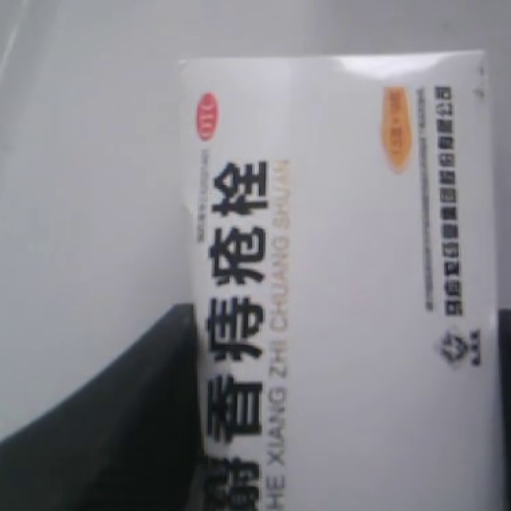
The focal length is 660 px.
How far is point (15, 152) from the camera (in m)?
0.16
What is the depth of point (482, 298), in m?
0.10
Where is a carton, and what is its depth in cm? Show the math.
Location: (344, 291)
Edge pixels: (194, 300), (497, 289)
Apparent size = sqrt((497 - 194)^2 + (300 - 289)^2) = 303 px
True size: about 4.7 cm
Depth = focal length * true size / apparent size = 660 * 4.7 / 303 = 10.2 cm
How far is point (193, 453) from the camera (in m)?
0.10
